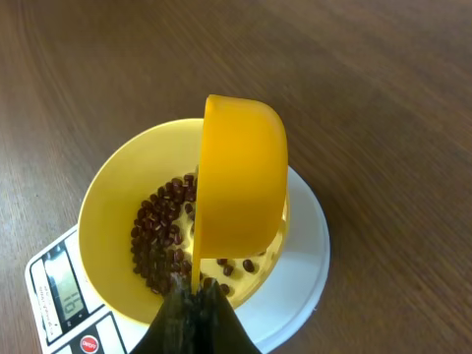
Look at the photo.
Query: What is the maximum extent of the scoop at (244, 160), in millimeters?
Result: Looks like 60mm.
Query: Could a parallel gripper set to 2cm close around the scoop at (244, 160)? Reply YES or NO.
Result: NO
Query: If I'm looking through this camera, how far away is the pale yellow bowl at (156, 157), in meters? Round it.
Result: Close to 0.22m.
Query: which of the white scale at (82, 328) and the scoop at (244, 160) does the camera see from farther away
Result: The white scale.
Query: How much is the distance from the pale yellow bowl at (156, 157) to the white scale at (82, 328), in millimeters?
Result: My estimate is 131mm.
